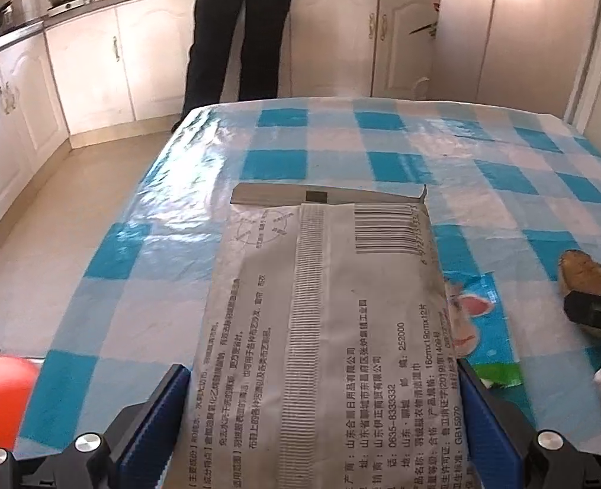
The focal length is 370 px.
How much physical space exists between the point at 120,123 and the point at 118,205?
2.203ft

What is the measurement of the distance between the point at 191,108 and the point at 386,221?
153.2 centimetres

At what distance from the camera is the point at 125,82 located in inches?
61.15

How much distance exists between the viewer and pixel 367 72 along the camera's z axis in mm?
1637

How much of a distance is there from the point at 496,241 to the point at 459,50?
3.623ft

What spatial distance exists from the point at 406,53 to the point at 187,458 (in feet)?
6.134

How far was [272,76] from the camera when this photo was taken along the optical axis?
1470 mm

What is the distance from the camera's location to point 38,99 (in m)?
1.343

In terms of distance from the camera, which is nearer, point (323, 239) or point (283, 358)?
point (283, 358)

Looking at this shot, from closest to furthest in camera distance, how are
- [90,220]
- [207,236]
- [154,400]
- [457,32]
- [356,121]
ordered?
[154,400], [207,236], [356,121], [457,32], [90,220]

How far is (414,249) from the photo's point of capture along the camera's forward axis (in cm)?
13.0

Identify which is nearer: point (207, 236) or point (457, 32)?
point (207, 236)

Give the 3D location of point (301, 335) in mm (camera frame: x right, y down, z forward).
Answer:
(0, 28, 112)

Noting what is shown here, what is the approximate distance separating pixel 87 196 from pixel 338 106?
1.355 metres

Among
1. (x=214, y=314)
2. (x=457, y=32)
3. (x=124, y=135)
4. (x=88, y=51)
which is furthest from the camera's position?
(x=124, y=135)

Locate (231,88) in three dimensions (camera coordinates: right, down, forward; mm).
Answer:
(-328, -738, 1582)

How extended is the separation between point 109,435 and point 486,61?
1175 millimetres

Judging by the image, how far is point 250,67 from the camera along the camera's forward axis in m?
1.424

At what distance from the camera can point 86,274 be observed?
0.217m

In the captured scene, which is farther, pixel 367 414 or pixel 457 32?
pixel 457 32

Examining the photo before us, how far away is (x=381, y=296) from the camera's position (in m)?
0.118

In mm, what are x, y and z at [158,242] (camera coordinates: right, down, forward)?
(-99, -3, 241)

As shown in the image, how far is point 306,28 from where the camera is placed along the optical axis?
1.481 metres
